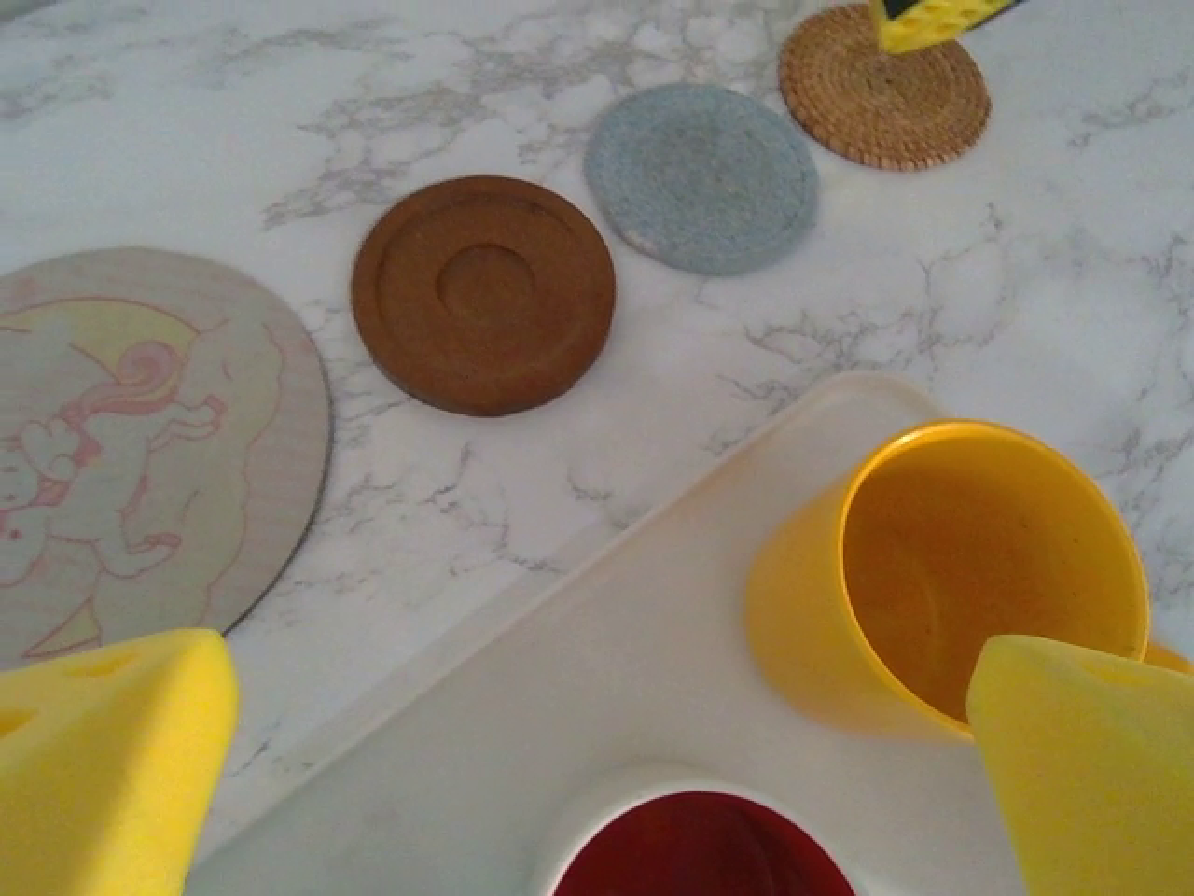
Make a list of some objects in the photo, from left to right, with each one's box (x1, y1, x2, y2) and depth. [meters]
round cartoon placemat: [0, 248, 330, 668], 0.279 m
white plastic tray: [187, 373, 1022, 896], 0.260 m
brown round coaster: [353, 175, 616, 416], 0.303 m
white cup: [528, 763, 866, 896], 0.184 m
light blue round coaster: [584, 84, 817, 276], 0.334 m
yellow mug: [744, 420, 1183, 739], 0.264 m
brown round coaster: [780, 4, 991, 172], 0.359 m

